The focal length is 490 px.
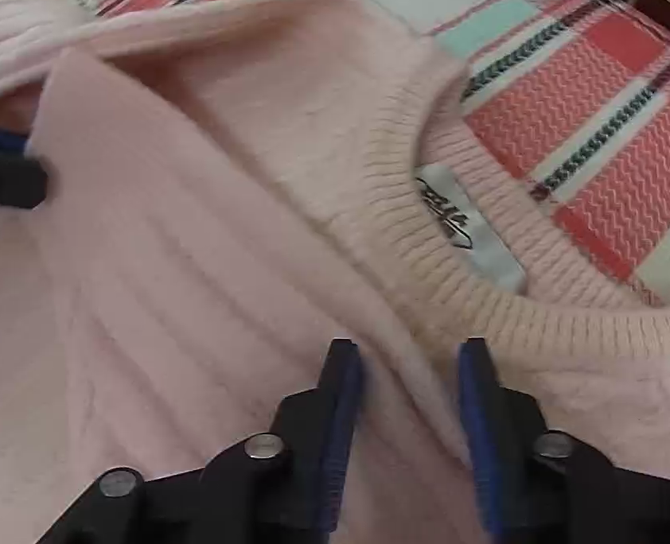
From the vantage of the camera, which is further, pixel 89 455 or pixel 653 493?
pixel 89 455

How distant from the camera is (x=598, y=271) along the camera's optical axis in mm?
142

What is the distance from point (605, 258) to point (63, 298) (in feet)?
0.609

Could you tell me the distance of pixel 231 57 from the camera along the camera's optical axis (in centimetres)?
18.4

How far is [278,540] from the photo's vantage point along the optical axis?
0.070 meters

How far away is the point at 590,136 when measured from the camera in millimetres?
165

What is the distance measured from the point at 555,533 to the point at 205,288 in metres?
0.112

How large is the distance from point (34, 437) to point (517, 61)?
0.235 meters

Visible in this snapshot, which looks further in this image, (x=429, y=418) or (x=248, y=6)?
(x=248, y=6)

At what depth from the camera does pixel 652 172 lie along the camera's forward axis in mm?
155

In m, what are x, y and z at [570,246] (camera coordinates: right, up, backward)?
(0.076, 0.007, -0.147)

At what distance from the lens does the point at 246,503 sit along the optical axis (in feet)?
0.229

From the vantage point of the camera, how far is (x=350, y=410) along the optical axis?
0.331 ft

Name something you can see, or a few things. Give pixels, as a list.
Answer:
- pink cable-knit sweater [107, 385]

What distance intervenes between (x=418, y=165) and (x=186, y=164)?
7.6 cm

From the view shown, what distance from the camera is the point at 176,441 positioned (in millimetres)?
129

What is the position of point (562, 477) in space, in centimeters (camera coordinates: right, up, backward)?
(3.5, -3.5, -6.9)

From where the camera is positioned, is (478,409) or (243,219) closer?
(478,409)
